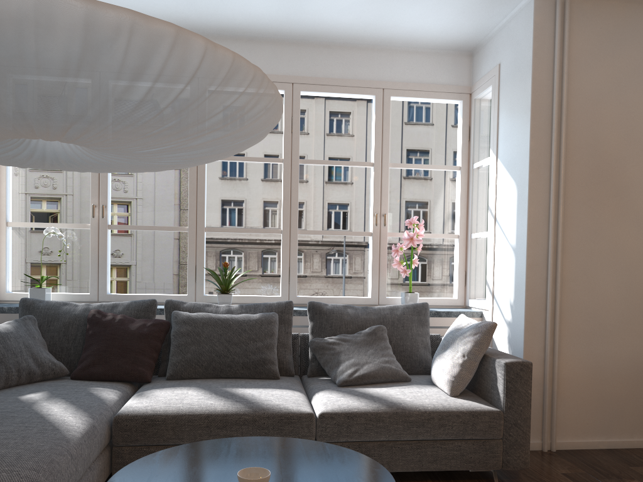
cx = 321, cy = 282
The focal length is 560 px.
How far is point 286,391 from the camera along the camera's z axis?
2.99 meters

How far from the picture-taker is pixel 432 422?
2.75m

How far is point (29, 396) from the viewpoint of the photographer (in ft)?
8.98

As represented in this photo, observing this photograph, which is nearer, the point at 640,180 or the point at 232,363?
the point at 232,363

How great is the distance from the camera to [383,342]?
344 cm

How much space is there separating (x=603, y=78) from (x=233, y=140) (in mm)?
2747

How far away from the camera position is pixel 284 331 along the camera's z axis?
354 centimetres

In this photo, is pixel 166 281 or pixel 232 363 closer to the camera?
pixel 232 363

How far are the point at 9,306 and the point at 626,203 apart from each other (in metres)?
4.01

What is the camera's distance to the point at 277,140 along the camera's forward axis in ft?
191

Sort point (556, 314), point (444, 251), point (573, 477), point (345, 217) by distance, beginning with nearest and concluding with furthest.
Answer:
1. point (573, 477)
2. point (556, 314)
3. point (444, 251)
4. point (345, 217)

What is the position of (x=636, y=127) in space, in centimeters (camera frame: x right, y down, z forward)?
(196, -97, 346)

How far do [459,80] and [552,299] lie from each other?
1908 mm

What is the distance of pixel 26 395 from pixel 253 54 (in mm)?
2792

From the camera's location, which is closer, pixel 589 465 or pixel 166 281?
pixel 589 465

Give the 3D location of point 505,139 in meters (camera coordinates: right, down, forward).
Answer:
(1.23, -0.96, 3.71)

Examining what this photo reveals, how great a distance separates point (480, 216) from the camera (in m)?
28.4

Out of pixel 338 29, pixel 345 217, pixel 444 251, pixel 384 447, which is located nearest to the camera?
pixel 384 447

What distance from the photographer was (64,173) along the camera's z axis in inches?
2282

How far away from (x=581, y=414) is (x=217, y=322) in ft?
7.65

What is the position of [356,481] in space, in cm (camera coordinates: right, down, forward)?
(10, 59, 166)

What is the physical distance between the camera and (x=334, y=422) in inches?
106

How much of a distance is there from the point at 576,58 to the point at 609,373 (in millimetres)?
1962
